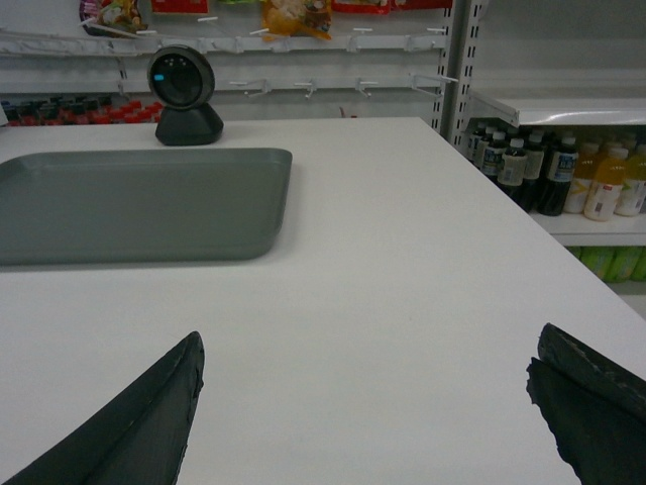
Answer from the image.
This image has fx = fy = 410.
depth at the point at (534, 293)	0.280 m
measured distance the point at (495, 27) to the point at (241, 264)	1.117 m
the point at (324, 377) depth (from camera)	0.214 m
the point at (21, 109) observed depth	1.083 m
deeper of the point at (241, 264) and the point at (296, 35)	The point at (296, 35)
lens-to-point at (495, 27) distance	1.094 m
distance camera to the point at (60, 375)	0.224 m
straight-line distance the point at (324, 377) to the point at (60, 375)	0.150 m
